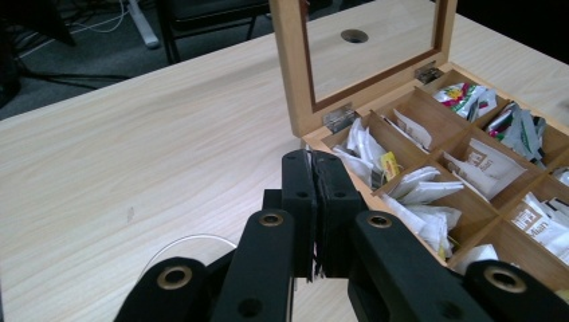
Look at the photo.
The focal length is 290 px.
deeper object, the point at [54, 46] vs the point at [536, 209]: the point at [54, 46]
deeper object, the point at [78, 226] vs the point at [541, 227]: the point at [78, 226]
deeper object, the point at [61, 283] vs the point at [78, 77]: the point at [78, 77]
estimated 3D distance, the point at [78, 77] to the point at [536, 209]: 1841 mm
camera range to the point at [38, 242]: 275 mm
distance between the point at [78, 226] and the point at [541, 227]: 420 mm
